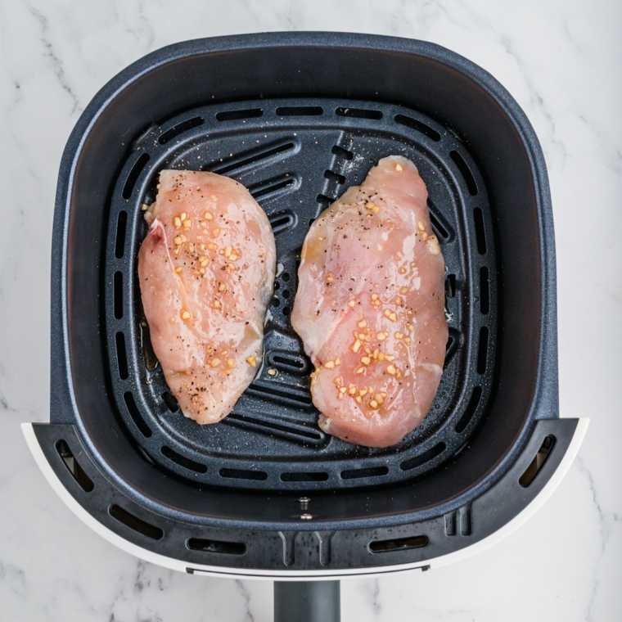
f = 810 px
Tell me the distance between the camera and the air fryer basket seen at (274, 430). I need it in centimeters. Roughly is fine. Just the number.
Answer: 44
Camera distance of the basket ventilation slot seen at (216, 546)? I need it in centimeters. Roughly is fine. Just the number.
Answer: 38
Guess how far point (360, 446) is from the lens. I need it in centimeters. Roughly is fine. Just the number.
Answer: 44
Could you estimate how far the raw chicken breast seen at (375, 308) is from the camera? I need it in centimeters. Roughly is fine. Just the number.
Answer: 42
